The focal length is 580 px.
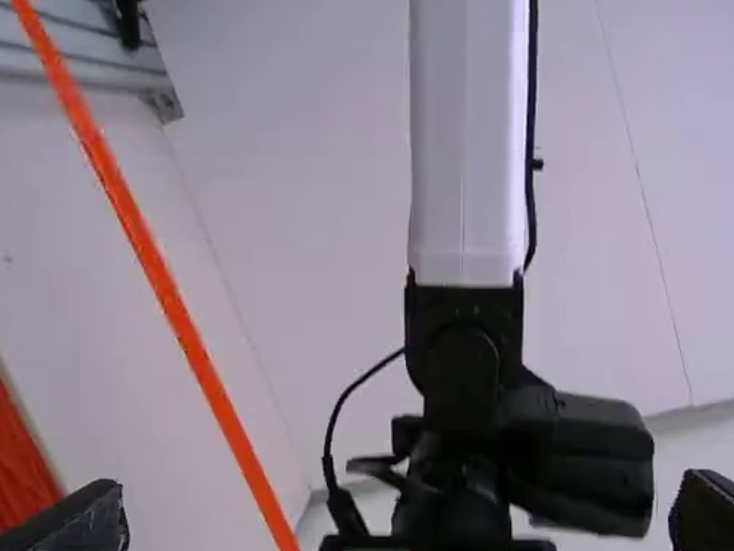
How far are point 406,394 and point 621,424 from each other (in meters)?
0.605

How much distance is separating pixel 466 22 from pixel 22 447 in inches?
18.55

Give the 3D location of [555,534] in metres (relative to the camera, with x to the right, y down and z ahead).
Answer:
(0.235, 0.322, 0.689)

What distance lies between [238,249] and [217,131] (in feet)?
0.558

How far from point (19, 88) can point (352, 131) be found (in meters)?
0.380

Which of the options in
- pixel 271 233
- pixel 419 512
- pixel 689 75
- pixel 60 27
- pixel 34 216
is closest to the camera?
pixel 419 512

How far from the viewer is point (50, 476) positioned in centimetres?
49.5

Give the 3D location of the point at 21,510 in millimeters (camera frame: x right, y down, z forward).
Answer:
(-274, 187, 461)

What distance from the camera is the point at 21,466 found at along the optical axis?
18.61 inches

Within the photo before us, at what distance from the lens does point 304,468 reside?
0.939 metres

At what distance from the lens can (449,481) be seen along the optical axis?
26.6 cm

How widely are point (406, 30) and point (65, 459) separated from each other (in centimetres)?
61.9

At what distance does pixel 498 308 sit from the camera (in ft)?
0.873

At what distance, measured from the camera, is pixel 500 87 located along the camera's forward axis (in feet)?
0.827

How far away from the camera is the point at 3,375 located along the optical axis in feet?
1.597

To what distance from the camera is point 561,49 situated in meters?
0.712

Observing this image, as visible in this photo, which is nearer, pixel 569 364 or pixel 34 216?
pixel 34 216

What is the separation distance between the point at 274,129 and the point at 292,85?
0.064 meters

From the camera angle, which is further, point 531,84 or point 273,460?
point 273,460

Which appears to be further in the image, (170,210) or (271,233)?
(271,233)

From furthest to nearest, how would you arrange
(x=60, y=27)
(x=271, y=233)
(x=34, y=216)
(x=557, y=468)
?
(x=271, y=233) → (x=60, y=27) → (x=34, y=216) → (x=557, y=468)

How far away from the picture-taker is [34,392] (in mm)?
513

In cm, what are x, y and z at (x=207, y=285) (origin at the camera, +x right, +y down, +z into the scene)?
(-22.6, 1.4, 83.1)
